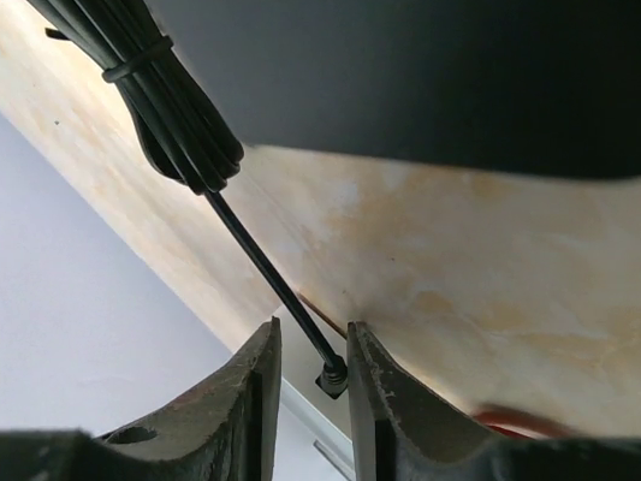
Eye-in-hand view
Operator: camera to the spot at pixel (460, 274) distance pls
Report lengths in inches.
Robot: 3.4 inches
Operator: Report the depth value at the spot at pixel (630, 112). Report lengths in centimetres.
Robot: 4.5 centimetres
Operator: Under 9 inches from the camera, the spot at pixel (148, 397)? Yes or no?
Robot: No
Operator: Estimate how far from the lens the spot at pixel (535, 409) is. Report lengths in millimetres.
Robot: 103 millimetres
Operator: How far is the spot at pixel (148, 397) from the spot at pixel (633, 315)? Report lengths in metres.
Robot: 0.557 metres
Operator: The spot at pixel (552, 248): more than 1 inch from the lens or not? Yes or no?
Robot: Yes
